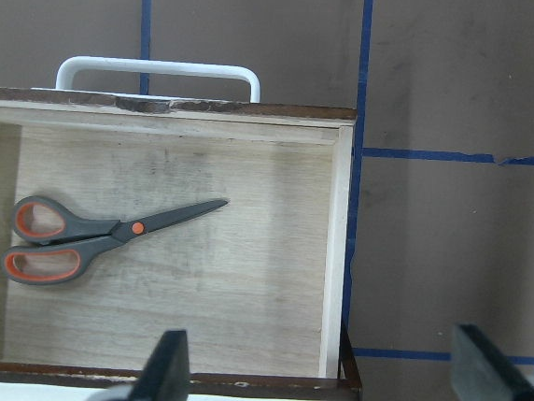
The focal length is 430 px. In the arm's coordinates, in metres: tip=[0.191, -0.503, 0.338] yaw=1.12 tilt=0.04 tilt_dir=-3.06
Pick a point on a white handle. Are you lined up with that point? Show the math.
White handle: pixel (72, 64)
Going straight down, the gripper lands at: (305, 230)
Offset right in the picture ≈ -0.184 m
Offset up in the picture ≈ 0.141 m
Picture right, in the arm's axes = (cos(yaw), sin(yaw)) = (cos(1.12), sin(1.12)) = (0.436, 0.900)
Picture up, in the arm's axes = (-sin(yaw), cos(yaw)) = (-0.900, 0.436)
Move = offset right * picture right + offset up * picture up = -0.184 * (0.436, 0.900) + 0.141 * (-0.900, 0.436) = (-0.207, -0.104) m
Goal = tip + move = (0.191, -0.503) + (-0.207, -0.104) = (-0.016, -0.607) m
Distance to move = sqrt((-0.207)^2 + (-0.104)^2) = 0.232 m
Lined up (within 0.02 m)? 0.232 >= 0.02, so no
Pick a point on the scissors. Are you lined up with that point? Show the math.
Scissors: pixel (70, 239)
Going straight down, the gripper lands at: (305, 230)
Offset right in the picture ≈ -0.200 m
Offset up in the picture ≈ -0.003 m
Picture right, in the arm's axes = (cos(yaw), sin(yaw)) = (cos(1.12), sin(1.12)) = (0.436, 0.900)
Picture up, in the arm's axes = (-sin(yaw), cos(yaw)) = (-0.900, 0.436)
Move = offset right * picture right + offset up * picture up = -0.200 * (0.436, 0.900) + (-0.003) * (-0.900, 0.436) = (-0.085, -0.181) m
Goal = tip + move = (0.191, -0.503) + (-0.085, -0.181) = (0.106, -0.684) m
Distance to move = sqrt((-0.085)^2 + (-0.181)^2) = 0.200 m
Lined up (within 0.02 m)? 0.200 >= 0.02, so no
